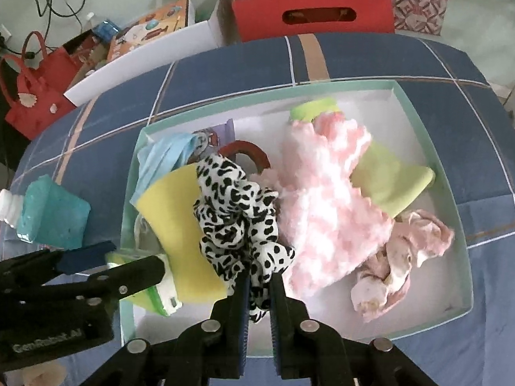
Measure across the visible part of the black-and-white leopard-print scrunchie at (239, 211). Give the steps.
Real span: about 8.9 cm
Edges: (218, 153), (266, 312)
Span in the image = sqrt((266 - 218)^2 + (312 - 153)^2) = 166 px
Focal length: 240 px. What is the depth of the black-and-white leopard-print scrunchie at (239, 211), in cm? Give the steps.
Depth = focal length * real span / span in the image = 240 * 8.9 / 166 = 12.9 cm
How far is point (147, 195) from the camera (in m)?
0.162
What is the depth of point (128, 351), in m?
0.060
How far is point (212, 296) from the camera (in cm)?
16.6
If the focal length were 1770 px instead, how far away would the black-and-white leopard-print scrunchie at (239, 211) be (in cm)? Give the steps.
Depth = focal length * real span / span in the image = 1770 * 8.9 / 166 = 94.9 cm
